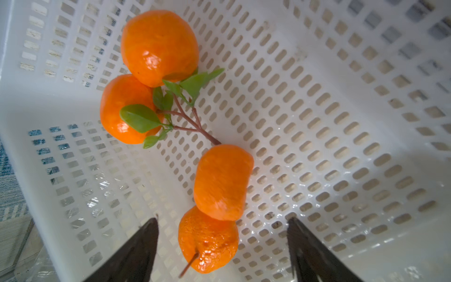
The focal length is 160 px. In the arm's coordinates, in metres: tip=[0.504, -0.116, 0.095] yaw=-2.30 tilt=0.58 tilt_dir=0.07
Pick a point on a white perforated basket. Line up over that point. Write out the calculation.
White perforated basket: pixel (342, 122)
Spot straight below the gripper: (241, 206)
Offset right in the picture ≈ 0.069 m
Offset up in the picture ≈ 0.062 m
Picture right, in the arm's axes = (cos(yaw), sin(yaw)) = (cos(-2.30), sin(-2.30)) = (-0.666, -0.746)
Picture up, in the arm's axes = (-sin(yaw), cos(yaw)) = (0.746, -0.666)
Move = offset right × picture right + offset up × picture up = 0.069 × (-0.666, -0.746) + 0.062 × (0.746, -0.666) = (0.000, -0.093) m
Goal = tip + move = (0.504, -0.116) + (0.000, -0.093) = (0.504, -0.209) m
Length of the move = √(0.000² + (-0.093)²) = 0.093 m
Lined up to begin with (within 0.02 m)? 0.093 ≥ 0.02, so no
